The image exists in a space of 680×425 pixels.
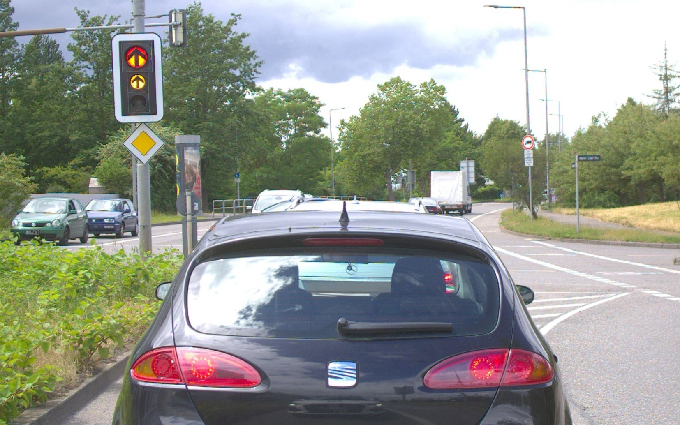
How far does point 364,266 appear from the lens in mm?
5144

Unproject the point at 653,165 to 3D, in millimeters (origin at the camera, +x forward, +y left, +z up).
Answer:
(78808, -17567, 2619)

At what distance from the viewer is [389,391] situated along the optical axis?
4.83 meters

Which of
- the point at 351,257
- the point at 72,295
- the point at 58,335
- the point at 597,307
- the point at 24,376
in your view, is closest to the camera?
the point at 351,257

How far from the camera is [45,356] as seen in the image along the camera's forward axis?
9616mm

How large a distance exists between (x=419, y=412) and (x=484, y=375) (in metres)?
0.26

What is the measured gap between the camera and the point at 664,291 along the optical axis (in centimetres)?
2262

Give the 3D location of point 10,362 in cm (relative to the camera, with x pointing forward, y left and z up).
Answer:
(835, 195, -88)

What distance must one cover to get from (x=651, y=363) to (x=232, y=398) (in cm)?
904

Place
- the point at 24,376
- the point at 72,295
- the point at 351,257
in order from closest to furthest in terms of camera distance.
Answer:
the point at 351,257, the point at 24,376, the point at 72,295

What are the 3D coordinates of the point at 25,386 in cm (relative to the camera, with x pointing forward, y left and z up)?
(852, 190, -104)

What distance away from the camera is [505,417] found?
480cm

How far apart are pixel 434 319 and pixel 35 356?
14.7 feet

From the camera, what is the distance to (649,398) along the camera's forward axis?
35.6 feet

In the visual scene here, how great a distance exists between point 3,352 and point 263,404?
4829 millimetres

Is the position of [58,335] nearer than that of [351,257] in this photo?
No

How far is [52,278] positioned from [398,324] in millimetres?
10144

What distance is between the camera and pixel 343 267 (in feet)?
17.1

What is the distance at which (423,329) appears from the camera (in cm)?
545

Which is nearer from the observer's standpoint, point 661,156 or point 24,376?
point 24,376

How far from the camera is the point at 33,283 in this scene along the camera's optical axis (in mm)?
14505

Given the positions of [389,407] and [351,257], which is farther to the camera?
[351,257]

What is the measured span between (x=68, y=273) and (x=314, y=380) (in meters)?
11.4
